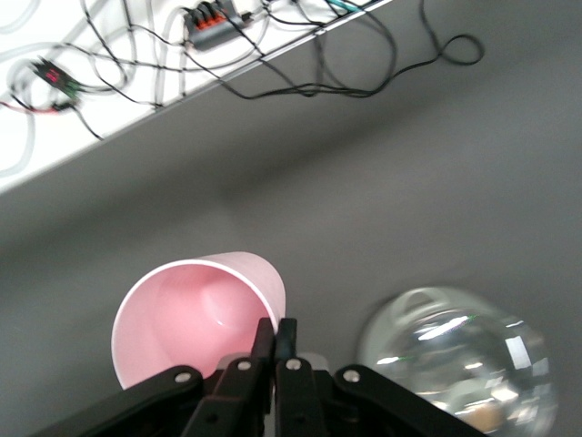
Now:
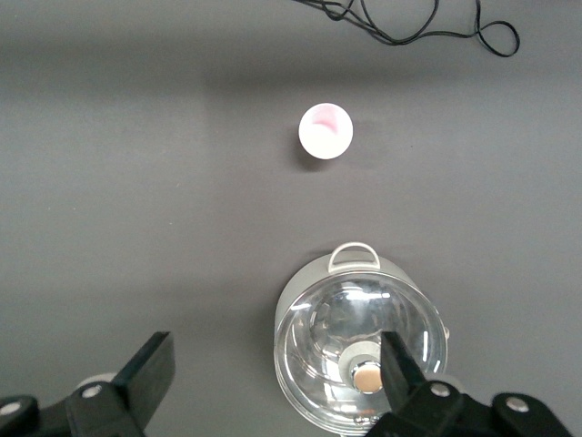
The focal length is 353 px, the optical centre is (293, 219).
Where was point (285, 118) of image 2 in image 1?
[304, 197]
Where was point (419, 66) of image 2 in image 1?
[402, 104]
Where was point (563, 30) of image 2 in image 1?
[516, 20]
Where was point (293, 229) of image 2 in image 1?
[348, 291]
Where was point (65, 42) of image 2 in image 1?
[94, 209]
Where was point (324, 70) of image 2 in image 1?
[319, 142]
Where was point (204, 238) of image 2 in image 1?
hidden
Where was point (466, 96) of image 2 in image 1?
[454, 111]
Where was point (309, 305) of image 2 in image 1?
[393, 358]
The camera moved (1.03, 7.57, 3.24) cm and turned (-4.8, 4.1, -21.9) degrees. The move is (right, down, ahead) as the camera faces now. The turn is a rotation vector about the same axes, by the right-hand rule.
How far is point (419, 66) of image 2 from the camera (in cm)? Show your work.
In image 1: (402, 104)
Lens distortion: small
With the camera's turn undone = (402, 104) rotated by (4.8, -4.1, 21.9) degrees = (418, 119)
Parallax in y = 119 - 66 = 53 px
Pixels from centre = 119 - 219 = -100 px
Depth = (focal length * move down - pixels from centre * move ahead) / parallax = (353 * 7.57 - (-100) * 3.24) / 53 = (2672.21 - (-324)) / 53 = 2996.21 / 53 = 56.5 cm
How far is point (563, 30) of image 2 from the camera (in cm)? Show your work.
In image 1: (516, 20)
Lens distortion: small
With the camera's turn undone = (516, 20) rotated by (4.8, -4.1, 21.9) degrees = (553, 85)
Parallax in y = 85 - 30 = 55 px
Pixels from centre = 85 - 219 = -134 px
Depth = (focal length * move down - pixels from centre * move ahead) / parallax = (353 * 7.57 - (-134) * 3.24) / 55 = (2672.21 - (-434.16)) / 55 = 3106.37 / 55 = 56.5 cm
